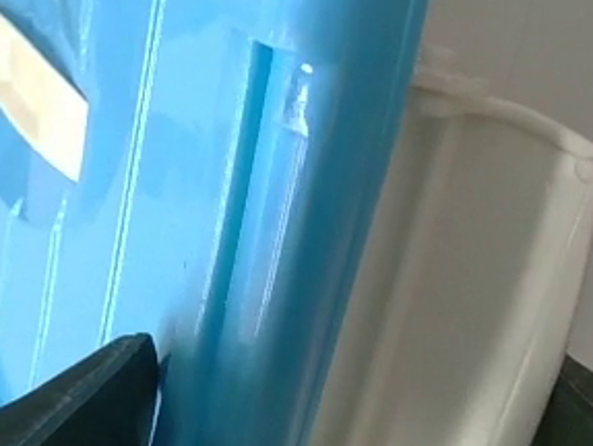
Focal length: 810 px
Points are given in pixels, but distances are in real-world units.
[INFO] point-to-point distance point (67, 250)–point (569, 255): 4.9 inches.
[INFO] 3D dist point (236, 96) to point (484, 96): 1.5 inches.
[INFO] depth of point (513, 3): 5.3 inches.
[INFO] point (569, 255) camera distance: 4.6 inches.
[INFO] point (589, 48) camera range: 5.9 inches.
